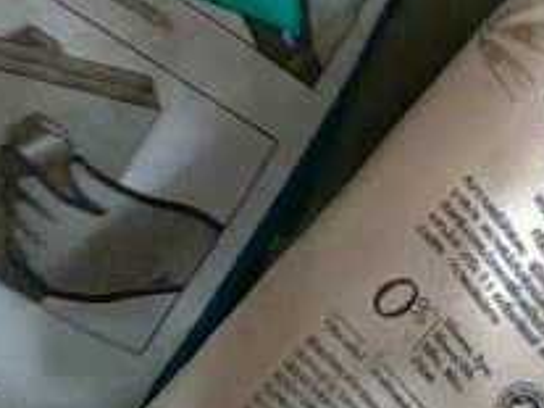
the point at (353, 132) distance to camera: 12.5 cm
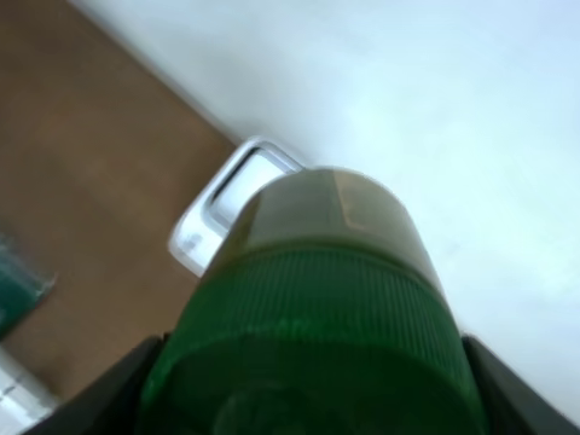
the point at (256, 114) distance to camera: 44.2 cm
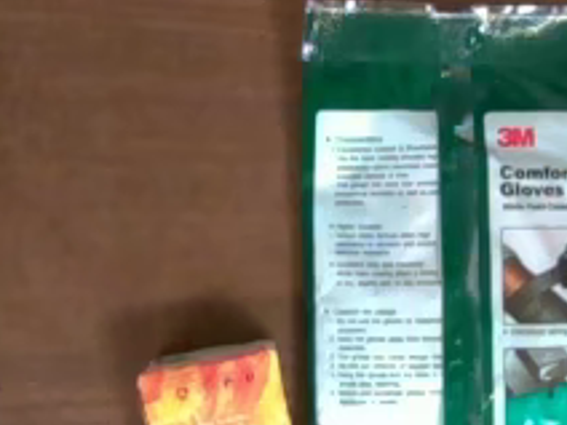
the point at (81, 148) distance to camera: 37.0 cm
